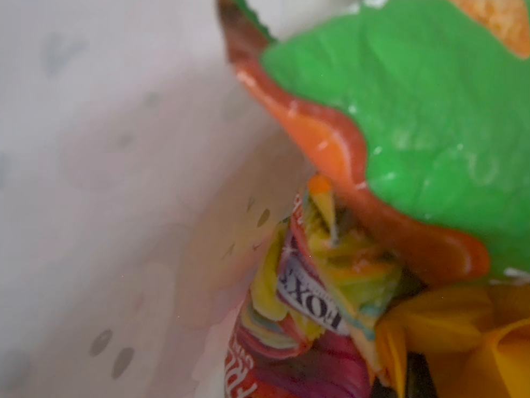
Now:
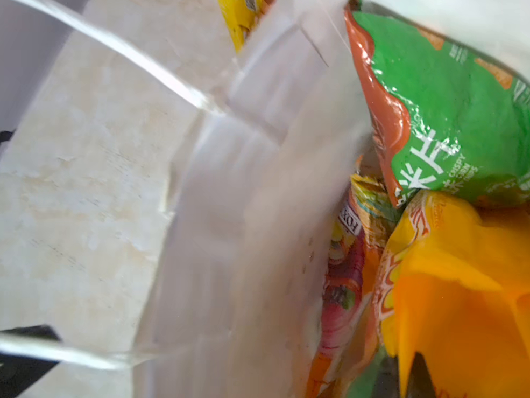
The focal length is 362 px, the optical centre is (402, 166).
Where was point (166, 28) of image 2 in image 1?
out of view
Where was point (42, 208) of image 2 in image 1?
out of view
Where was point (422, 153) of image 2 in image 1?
moved
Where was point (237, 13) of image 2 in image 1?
out of view
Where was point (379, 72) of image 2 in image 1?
moved
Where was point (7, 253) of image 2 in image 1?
out of view
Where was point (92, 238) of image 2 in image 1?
out of view
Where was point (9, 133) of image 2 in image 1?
out of view
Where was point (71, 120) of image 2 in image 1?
out of view
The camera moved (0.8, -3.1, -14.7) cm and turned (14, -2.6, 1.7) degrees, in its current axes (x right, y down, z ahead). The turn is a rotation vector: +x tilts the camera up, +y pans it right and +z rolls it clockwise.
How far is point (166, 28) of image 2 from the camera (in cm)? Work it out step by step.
Match in image 1: out of view, so can't triangulate
Depth ≈ 44.4 cm
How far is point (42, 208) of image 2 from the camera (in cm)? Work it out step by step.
Match in image 1: out of view, so can't triangulate
Depth ≈ 42.2 cm
